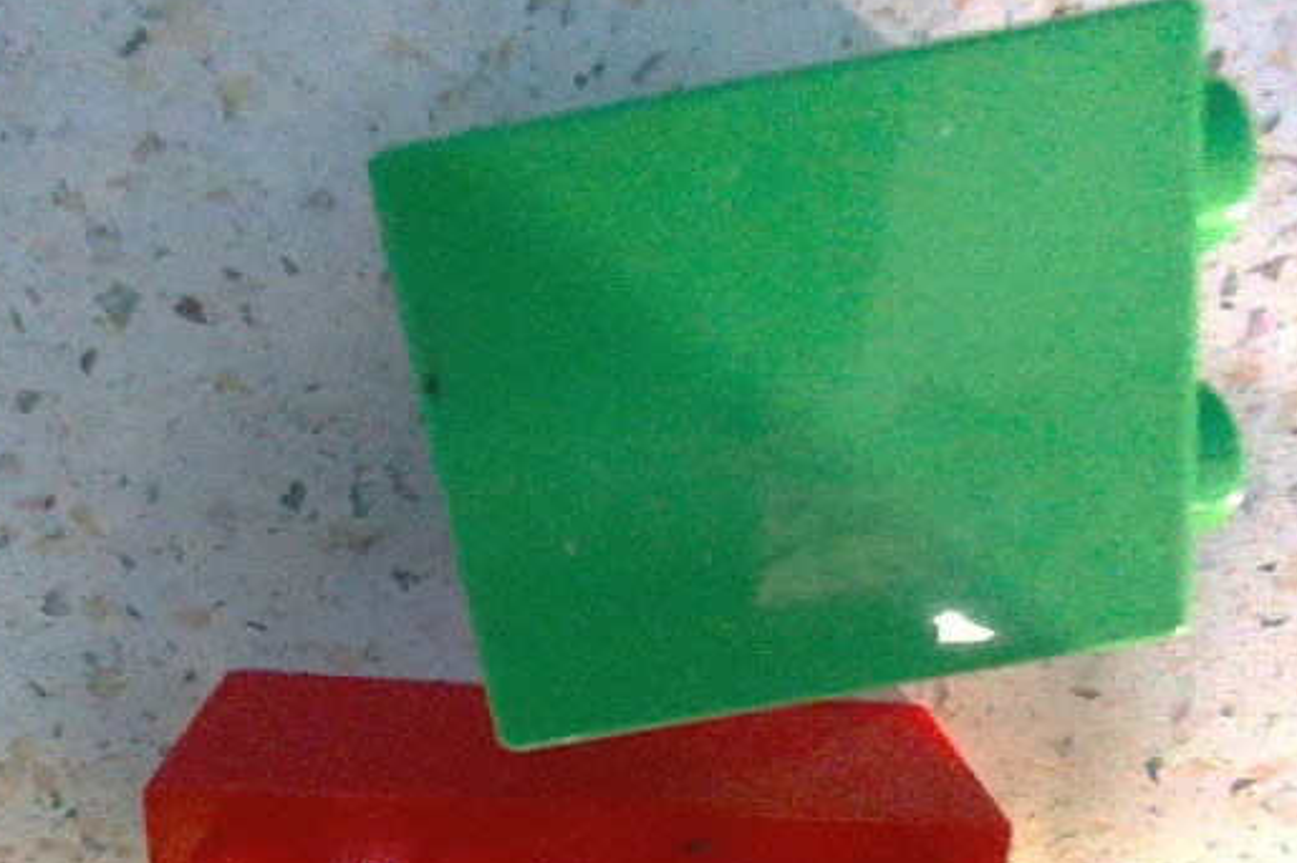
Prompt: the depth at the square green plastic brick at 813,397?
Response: 4.9 centimeters.

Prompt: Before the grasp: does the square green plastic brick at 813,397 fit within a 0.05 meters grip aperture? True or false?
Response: True.

